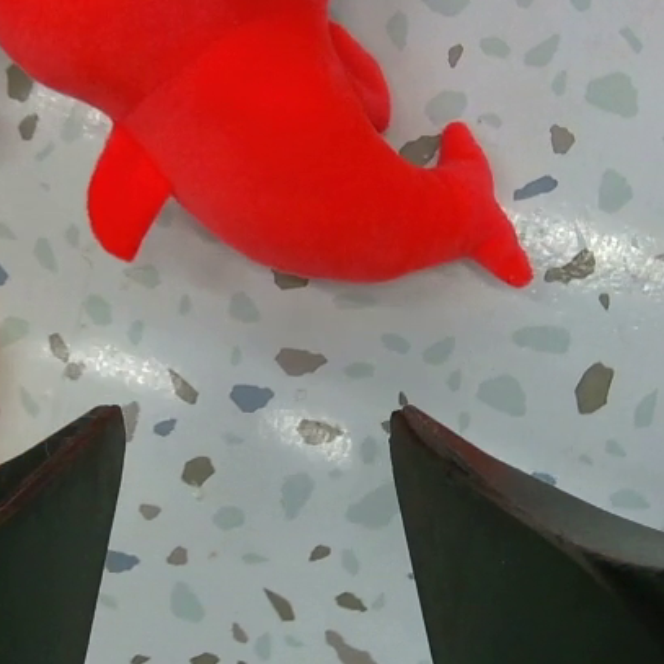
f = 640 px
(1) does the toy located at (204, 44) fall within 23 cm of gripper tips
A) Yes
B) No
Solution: A
